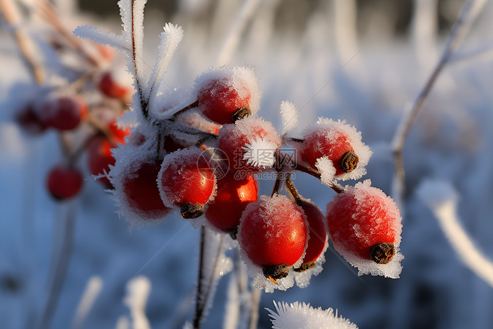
Operator: Actual length of the cluster of red berry at pixel (236,197), please. Give it in cm.
Robot: 4.8
Operator: real length of the frosted branch at pixel (164,57)? Give it in cm.
Robot: 1.4
Operator: What distance separates the cluster of red berry at pixel (236,197) from the camera? Give it in cm.
Robot: 6.4
